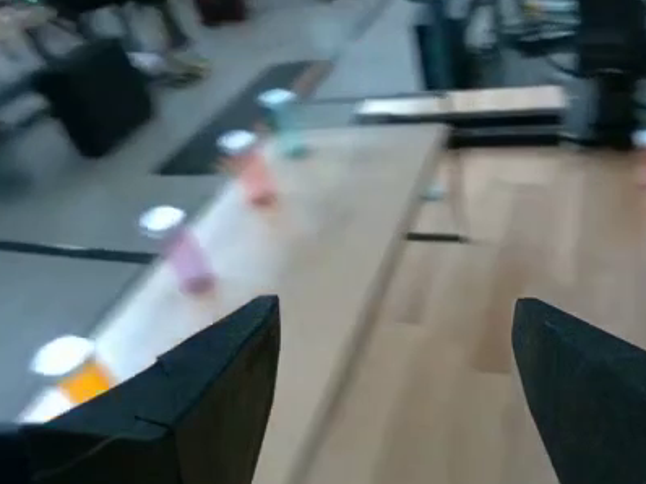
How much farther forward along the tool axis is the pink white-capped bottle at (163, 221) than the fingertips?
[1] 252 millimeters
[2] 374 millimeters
[1] 252 millimeters
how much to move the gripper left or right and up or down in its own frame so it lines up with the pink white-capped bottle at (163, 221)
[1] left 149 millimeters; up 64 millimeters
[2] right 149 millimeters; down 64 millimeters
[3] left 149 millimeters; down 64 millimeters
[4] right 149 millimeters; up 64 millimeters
[3] left 149 millimeters; down 64 millimeters
